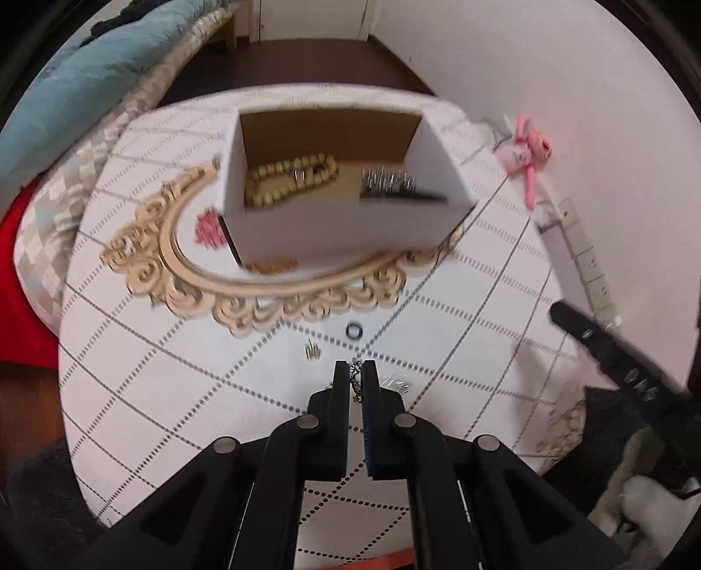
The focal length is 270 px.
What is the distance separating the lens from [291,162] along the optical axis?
23.7 centimetres

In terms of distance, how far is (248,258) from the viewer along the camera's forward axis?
195 mm

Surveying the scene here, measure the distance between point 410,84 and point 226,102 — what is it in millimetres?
1437

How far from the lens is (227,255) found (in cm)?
20.5

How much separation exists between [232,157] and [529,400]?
33.4cm

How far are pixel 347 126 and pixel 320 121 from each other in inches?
1.08

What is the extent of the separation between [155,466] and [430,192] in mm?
338

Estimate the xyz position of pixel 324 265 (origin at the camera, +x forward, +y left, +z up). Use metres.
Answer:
(0.216, 0.023, 0.026)

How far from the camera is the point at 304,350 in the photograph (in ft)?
0.628

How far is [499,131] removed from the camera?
69.3cm

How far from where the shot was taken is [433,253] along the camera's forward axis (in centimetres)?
24.0

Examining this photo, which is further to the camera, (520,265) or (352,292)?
(520,265)

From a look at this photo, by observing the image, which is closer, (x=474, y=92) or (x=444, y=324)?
(x=444, y=324)

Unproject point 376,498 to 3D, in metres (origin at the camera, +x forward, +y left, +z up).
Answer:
(0.162, -0.018, -0.151)

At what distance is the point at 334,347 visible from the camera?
196mm

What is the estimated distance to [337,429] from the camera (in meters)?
0.071

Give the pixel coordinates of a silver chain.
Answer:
(357, 380)

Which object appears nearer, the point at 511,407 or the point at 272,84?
the point at 511,407
